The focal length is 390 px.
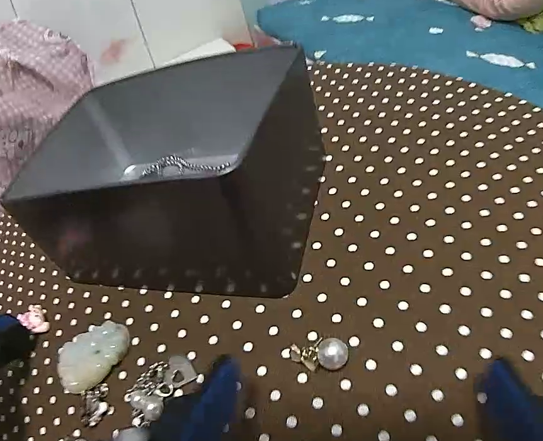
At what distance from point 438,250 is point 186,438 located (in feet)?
0.408

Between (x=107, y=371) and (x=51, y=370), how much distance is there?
1.78 inches

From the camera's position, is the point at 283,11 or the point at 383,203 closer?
the point at 383,203

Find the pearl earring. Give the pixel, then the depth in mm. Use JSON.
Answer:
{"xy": [328, 353], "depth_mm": 130}

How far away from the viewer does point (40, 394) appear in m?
0.163

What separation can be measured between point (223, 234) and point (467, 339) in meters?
0.095

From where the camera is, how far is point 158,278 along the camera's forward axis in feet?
0.570

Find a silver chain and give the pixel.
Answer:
[183, 166]

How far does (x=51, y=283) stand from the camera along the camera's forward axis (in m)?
0.215

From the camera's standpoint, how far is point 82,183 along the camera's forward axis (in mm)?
217

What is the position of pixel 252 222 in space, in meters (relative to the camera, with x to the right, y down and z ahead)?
(-0.006, 0.000, 0.129)

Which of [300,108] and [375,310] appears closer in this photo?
[375,310]

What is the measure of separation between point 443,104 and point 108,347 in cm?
23.0

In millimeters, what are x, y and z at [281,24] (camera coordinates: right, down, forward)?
(4, -645, 1175)

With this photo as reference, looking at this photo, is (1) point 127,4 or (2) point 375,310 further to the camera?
(1) point 127,4

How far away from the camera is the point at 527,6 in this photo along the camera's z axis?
802 millimetres

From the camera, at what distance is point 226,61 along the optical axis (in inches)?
7.21

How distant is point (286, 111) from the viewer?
151mm

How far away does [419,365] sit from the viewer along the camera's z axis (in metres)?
0.124
